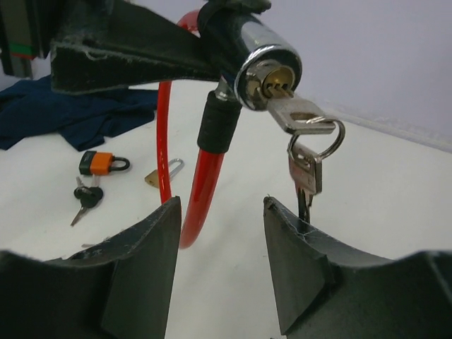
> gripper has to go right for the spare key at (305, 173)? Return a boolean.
True
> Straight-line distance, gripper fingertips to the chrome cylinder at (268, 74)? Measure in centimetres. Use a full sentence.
From the fingertips, the distance to the chrome cylinder at (268, 74) comes to 7.8 cm.
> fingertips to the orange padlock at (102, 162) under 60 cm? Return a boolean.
True
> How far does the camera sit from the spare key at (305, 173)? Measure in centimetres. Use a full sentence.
In camera coordinates, the spare key at (305, 173) has a depth of 10.5 cm.
